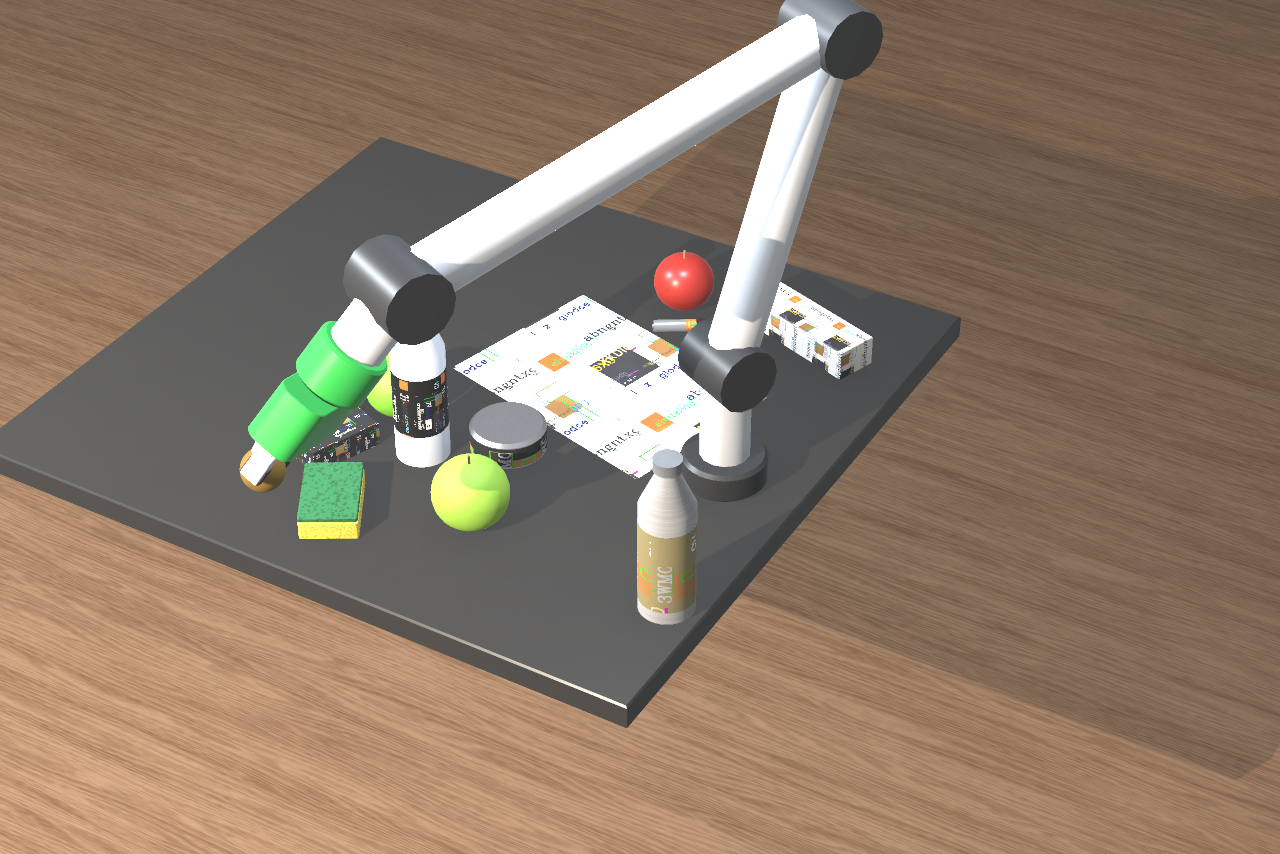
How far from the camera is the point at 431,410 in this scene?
9.027 ft

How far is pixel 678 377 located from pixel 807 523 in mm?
915

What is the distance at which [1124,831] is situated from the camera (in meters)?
3.293

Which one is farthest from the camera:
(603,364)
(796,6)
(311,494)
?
(603,364)

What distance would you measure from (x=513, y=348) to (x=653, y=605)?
1.665ft

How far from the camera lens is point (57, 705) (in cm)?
348.2

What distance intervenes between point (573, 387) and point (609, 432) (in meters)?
0.095

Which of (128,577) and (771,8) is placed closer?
(128,577)

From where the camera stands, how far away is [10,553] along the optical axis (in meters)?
3.741

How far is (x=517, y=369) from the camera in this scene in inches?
115.74

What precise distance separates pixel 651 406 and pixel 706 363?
0.762 feet

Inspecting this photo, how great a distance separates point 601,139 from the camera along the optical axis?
7.845 ft

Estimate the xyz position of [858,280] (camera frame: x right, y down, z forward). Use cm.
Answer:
(36.8, -24.7, 431.7)

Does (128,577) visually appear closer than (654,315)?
No

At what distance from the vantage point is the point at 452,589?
263.0 centimetres

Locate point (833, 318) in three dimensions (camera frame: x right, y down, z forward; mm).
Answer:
(223, -125, 2957)

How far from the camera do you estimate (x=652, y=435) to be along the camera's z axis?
9.315 feet
